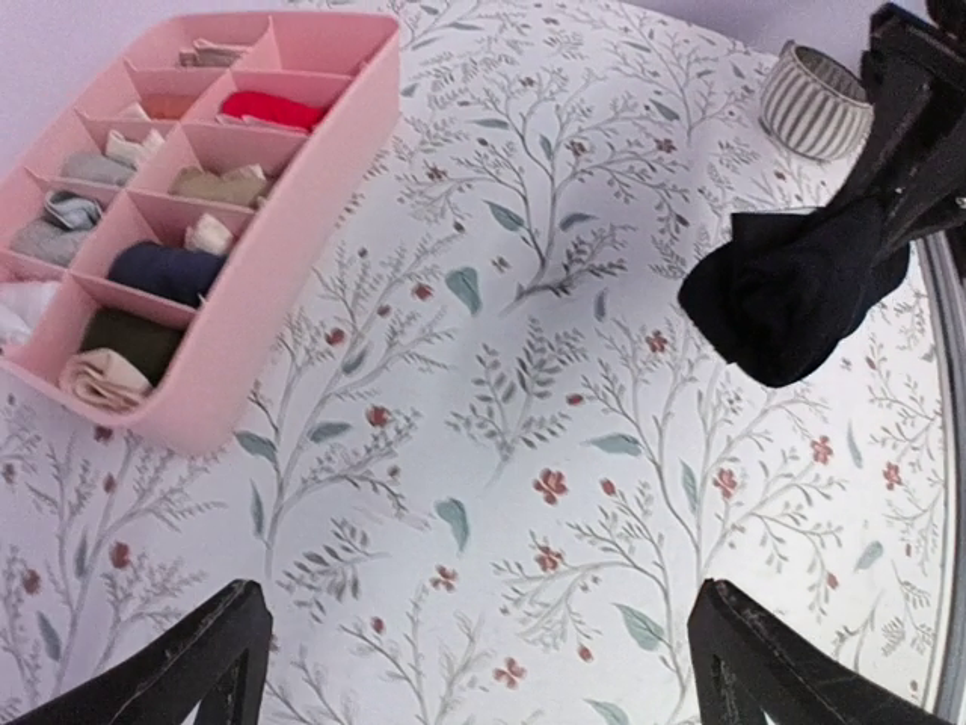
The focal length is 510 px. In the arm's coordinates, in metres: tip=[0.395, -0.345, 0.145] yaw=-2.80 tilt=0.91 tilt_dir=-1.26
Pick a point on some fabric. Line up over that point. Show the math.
Fabric: at (178, 275)
Going straight down, the gripper lands at: (469, 605)
Gap right in the image: about -0.149 m
Gap up in the image: about 0.143 m
Image right, in the arm's axes = (cos(yaw), sin(yaw)) = (cos(-2.80), sin(-2.80)) = (-0.942, -0.335)
Image up, in the arm's axes = (-sin(yaw), cos(yaw)) = (0.335, -0.942)
Move = gap right * image right + gap up * image up = -0.149 * (-0.942, -0.335) + 0.143 * (0.335, -0.942) = (0.188, -0.085) m
New position = tip + move = (0.395, -0.345) + (0.188, -0.085) = (0.583, -0.430) m
Length of the move = sqrt(0.188^2 + (-0.085)^2) = 0.206 m
Lined up before moving (within 0.02 m)? 0.206 >= 0.02, so no
